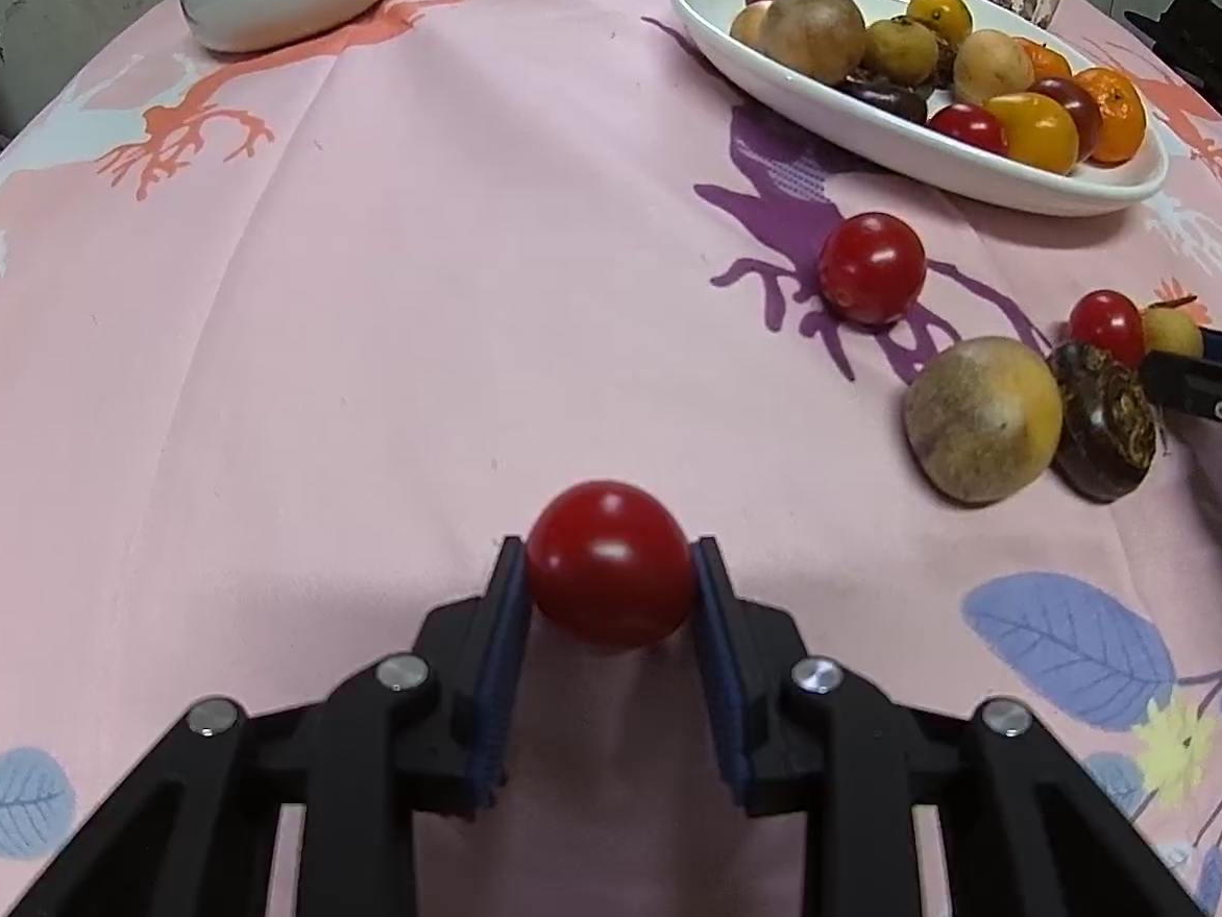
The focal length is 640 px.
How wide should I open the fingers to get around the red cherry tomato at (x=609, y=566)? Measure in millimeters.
28 millimetres
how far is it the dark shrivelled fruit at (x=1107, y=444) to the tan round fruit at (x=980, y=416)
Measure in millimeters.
45 millimetres
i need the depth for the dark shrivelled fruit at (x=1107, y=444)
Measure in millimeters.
124 millimetres
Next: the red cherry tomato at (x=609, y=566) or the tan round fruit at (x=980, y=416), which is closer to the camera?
the red cherry tomato
